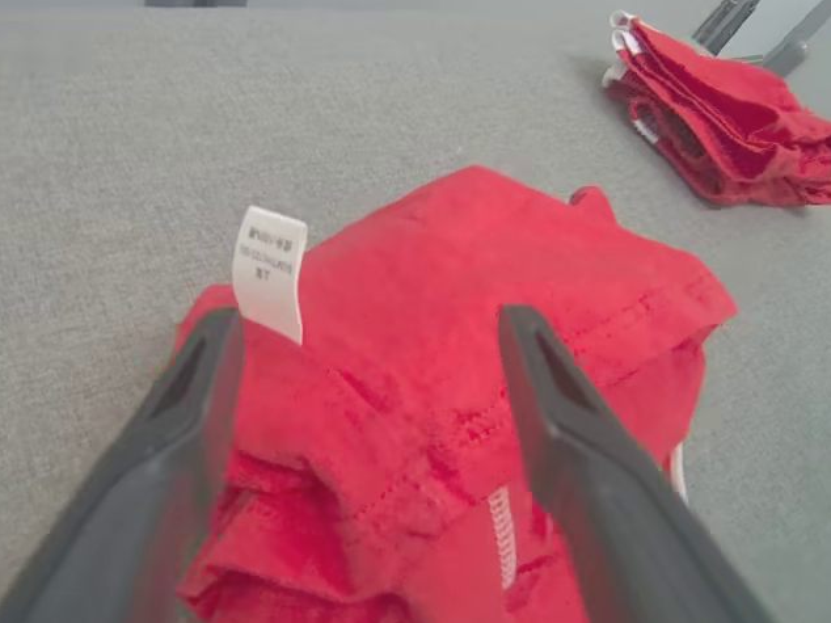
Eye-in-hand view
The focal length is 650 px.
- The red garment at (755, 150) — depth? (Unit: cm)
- 39.5 centimeters, roughly.
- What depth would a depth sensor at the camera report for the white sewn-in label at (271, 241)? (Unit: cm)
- Estimated at 16.0 centimeters.
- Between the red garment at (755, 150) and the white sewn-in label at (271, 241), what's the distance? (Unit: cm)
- It comes to 35.2 centimeters.
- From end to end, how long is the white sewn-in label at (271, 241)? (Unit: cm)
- It's 2.9 centimeters long.
